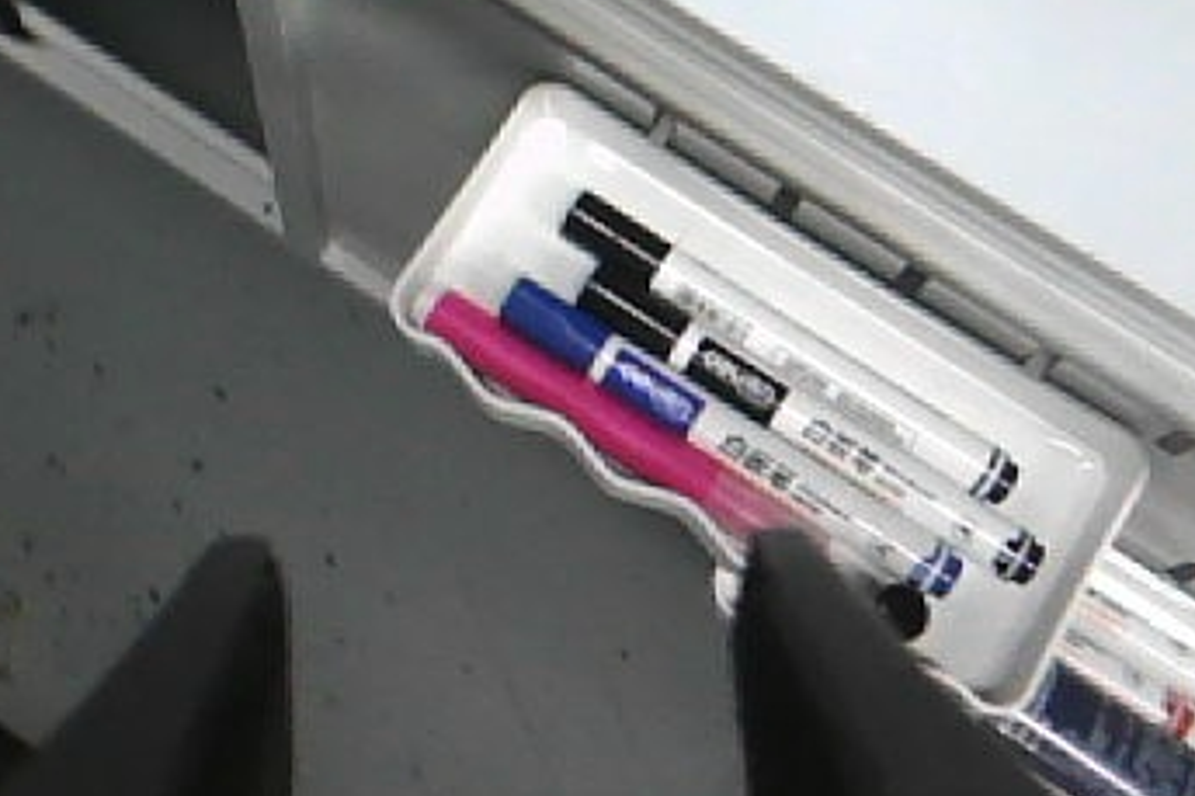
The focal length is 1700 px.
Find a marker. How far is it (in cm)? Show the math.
Location: (908, 422)
Opposite edges: (571, 213), (1009, 488)
Size in the image = √((1009 − 571)² + (488 − 213)²) = 517 px
Actual size ≈ 14.4 cm
Distance from the camera = focal length × actual size / size in the image = 1700 × 14.4 / 517 = 47.4 cm
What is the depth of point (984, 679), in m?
0.455
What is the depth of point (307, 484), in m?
1.147
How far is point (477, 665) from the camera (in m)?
1.112
